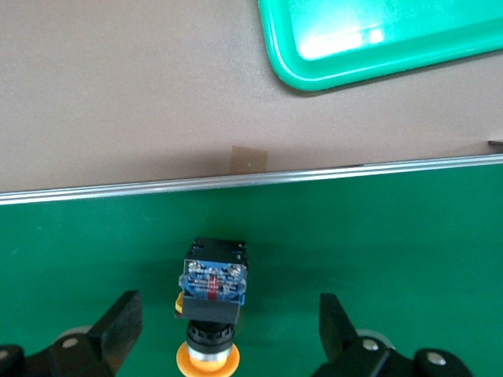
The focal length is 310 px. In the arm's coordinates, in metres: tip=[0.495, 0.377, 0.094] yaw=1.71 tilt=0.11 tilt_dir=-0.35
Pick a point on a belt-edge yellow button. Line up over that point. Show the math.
Belt-edge yellow button: pixel (213, 301)
Where the gripper would land: (233, 300)
Error right in the picture ≈ -0.010 m
Error up in the picture ≈ 0.002 m
Picture right, in the arm's axes = (cos(yaw), sin(yaw)) = (cos(1.71), sin(1.71)) = (-0.139, 0.990)
Picture up, in the arm's axes = (-sin(yaw), cos(yaw)) = (-0.990, -0.139)
Move = error right · picture right + error up · picture up = -0.010 · (-0.139, 0.990) + 0.002 · (-0.990, -0.139) = (-0.001, -0.010) m
Goal = tip + move = (0.495, 0.377) + (-0.001, -0.010) = (0.494, 0.367) m
Distance to move = √((-0.001)² + (-0.010)²) = 0.010 m
Lined up to begin with (within 0.02 m)? 0.010 < 0.02, so yes
